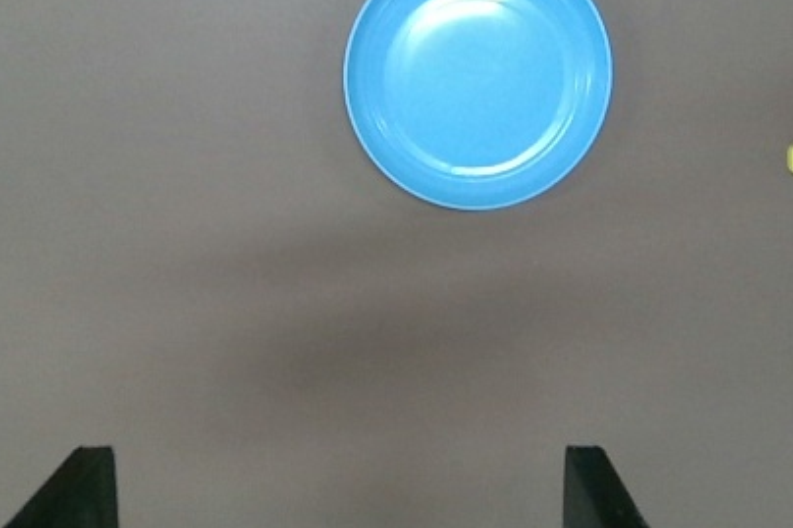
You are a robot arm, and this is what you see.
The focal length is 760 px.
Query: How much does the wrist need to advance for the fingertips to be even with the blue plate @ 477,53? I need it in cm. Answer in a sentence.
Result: The axial distance from the jaws to the blue plate @ 477,53 is 42.1 cm.
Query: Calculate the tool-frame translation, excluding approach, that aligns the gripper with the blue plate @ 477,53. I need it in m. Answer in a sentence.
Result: The sideways and vertical offset from the gripper's axis to the blue plate @ 477,53 is 0.075 m to the right and 0.117 m up.
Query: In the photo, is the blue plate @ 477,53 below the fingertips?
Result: No.
